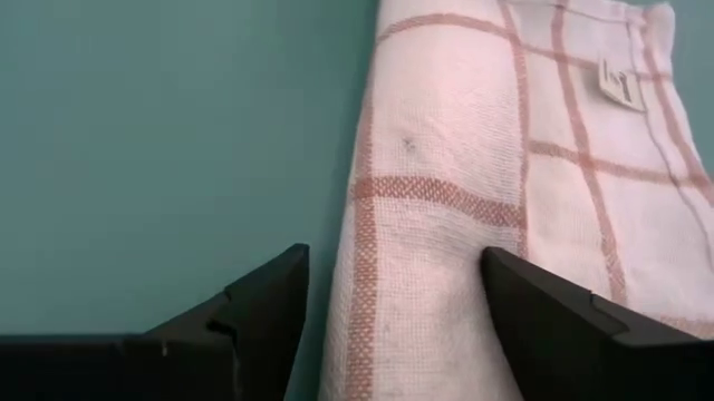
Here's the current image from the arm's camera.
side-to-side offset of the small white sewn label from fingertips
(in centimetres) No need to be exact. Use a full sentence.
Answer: The horizontal offset in the image from the tool tip to the small white sewn label is 11 cm right.
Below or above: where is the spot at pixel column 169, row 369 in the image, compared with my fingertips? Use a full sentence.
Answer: The spot at pixel column 169, row 369 appears below the fingertips in the image.
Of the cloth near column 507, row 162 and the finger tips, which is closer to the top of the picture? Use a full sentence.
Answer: The cloth near column 507, row 162 is closer to the top edge than the finger tips.
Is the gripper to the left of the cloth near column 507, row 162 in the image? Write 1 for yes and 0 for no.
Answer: 1
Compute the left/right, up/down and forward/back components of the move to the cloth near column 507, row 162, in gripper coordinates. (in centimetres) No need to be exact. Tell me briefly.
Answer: It's 4 cm right, 3 cm up and 2 cm forward.
